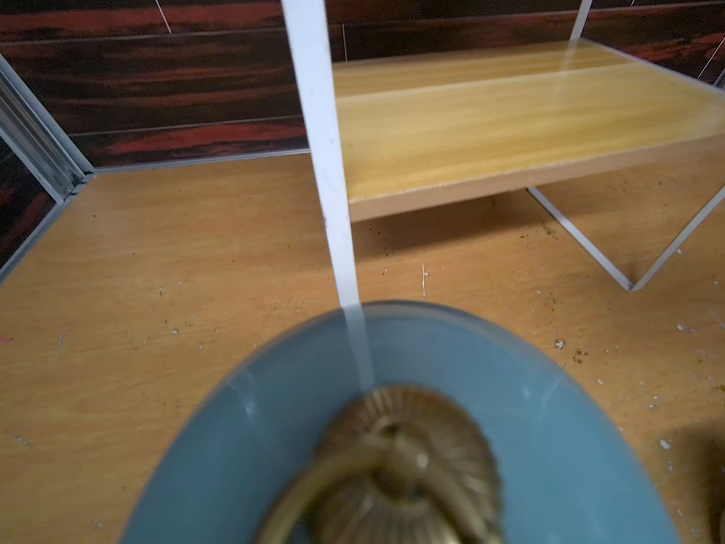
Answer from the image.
Operator: I need the actual distance from the spot at pixel <647, 291> to the spot at pixel <74, 68>, not the on-screen one. Report lengths in centimetres. Round it. Leave out the unit.
Robot: 73
Operator: How much deeper does the spot at pixel <74, 68> sit in the image than the spot at pixel <701, 127>, in centimetres? Round it. Leave out the unit.
Robot: 27
Operator: At what distance from the camera does the spot at pixel <647, 291> appear, in centimetres? Round it. Leave out the unit.
Robot: 28
Operator: Which is the more faraway one, the spot at pixel <339, 190> or the spot at pixel <485, 112>?
Robot: spot at pixel <485, 112>
Operator: The spot at pixel <411, 148> — depth, in centimetres? Round it. Leave out the unit.
Robot: 16
Operator: Is it more than 29 cm from the camera to the spot at pixel <44, 154>? Return a boolean.
Robot: True
Operator: Q: distance between the spot at pixel <485, 112> and the spot at pixel <339, 190>, in centimetres? Round it. Leave out the unit.
Robot: 12
Operator: Please give distance of the spot at pixel <701, 127> from the spot at pixel <411, 148>. Report lengths in centimetres. Round it. Leave out the unit.
Robot: 18
